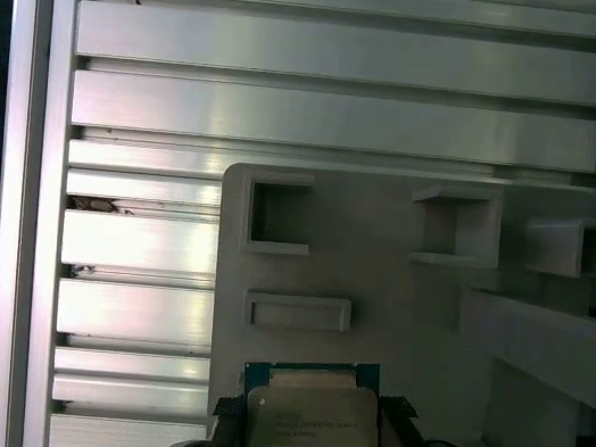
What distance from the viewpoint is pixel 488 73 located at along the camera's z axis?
0.876ft

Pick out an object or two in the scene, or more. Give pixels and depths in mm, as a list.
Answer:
- grey holder plate (398, 305): 255 mm
- cpu (309, 446): 139 mm

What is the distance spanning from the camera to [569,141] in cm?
27.0

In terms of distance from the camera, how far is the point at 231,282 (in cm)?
24.9

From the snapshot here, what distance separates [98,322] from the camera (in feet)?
0.825

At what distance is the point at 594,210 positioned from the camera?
0.265 meters

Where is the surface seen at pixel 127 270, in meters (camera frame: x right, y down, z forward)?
(-0.097, 0.027, 0.254)

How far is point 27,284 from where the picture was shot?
0.820ft

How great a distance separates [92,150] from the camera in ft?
0.829

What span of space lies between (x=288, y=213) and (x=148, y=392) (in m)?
0.132

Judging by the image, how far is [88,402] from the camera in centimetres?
25.2

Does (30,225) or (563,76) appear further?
(563,76)

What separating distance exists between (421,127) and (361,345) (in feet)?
0.425

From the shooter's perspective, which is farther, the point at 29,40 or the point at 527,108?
the point at 527,108

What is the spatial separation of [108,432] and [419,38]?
11.44 inches

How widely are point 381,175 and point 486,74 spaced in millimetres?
87

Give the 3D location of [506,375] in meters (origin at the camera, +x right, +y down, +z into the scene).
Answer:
(0.121, 0.089, 0.260)
